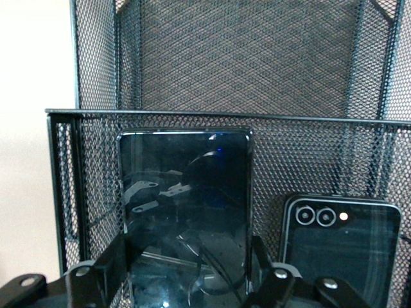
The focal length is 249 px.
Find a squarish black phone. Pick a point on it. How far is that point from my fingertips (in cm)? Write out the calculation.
Where the fingertips would meet: at (191, 245), depth ≈ 16.4 cm
Squarish black phone: at (340, 248), depth ≈ 15.9 cm
Forward = object depth − fingertip depth = 15.9 − 16.4 = -0.5 cm
Right of the fingertips ≈ 9.7 cm
Down from the fingertips ≈ 0.1 cm
Distance = √(forward² + right² + down²) = √((-0.5)² + 9.7² + 0.1²) = 9.7 cm
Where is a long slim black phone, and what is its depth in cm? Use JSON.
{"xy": [185, 218], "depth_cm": 15.9}
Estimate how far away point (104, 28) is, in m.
0.20
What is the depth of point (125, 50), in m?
0.24
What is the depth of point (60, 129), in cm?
14.5
